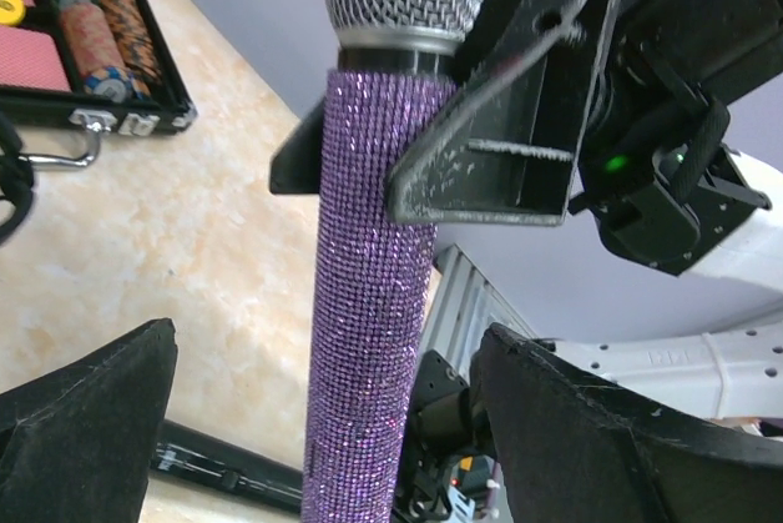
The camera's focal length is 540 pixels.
Q1. How much farther forward along the gripper's axis is the purple microphone at (403, 10) than the fingertips?
(a) 0.037 m
(b) 0.066 m
A1. b

Q2. The purple microphone at (403, 10) is to the right of the end effector, true?
(a) No
(b) Yes
A2. b

